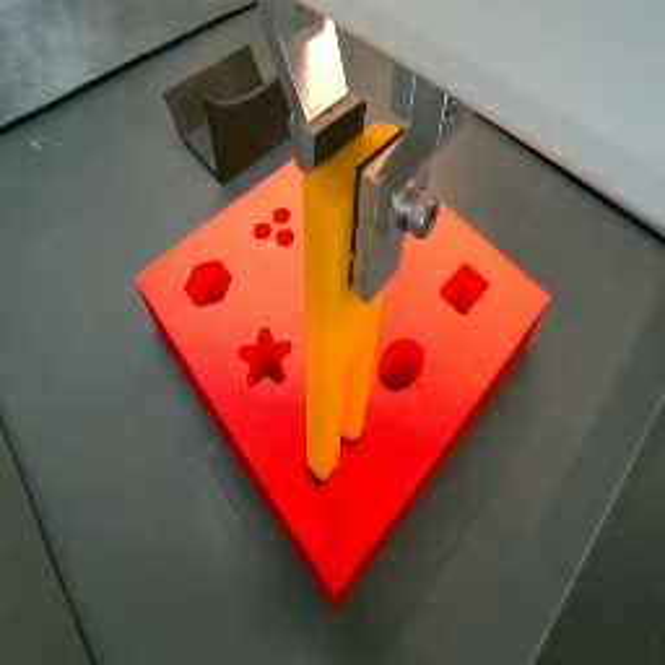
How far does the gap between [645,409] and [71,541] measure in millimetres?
433

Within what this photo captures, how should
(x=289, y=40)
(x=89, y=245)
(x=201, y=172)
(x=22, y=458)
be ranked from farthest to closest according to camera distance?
(x=201, y=172)
(x=89, y=245)
(x=22, y=458)
(x=289, y=40)

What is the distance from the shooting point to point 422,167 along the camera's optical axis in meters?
0.104

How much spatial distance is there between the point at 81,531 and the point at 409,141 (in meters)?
0.290

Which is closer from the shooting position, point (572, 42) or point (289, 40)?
point (572, 42)

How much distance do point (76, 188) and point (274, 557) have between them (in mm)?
362

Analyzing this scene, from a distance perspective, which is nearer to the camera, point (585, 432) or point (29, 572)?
point (29, 572)

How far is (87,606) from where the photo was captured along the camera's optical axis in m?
0.257

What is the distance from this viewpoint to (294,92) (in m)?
0.116

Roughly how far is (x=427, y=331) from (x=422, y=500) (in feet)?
0.295

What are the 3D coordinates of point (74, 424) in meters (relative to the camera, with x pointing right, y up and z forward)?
(-0.193, -0.052, 0.311)

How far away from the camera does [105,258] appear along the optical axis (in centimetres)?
38.6

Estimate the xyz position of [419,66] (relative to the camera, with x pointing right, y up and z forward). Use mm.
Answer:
(17, 36, 73)

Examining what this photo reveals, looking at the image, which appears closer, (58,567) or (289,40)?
(289,40)

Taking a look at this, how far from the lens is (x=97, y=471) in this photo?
0.295m

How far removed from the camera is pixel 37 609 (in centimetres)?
23.8

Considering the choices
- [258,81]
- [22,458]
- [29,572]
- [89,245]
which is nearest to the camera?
[29,572]

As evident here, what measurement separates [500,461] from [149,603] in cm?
25.3

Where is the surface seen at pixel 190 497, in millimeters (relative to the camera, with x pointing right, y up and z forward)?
(-95, -86, 288)

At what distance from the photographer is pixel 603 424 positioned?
31.3 cm

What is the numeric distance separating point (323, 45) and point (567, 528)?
28.6 cm

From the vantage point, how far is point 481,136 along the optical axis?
18.54 inches

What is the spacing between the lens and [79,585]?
0.262 metres
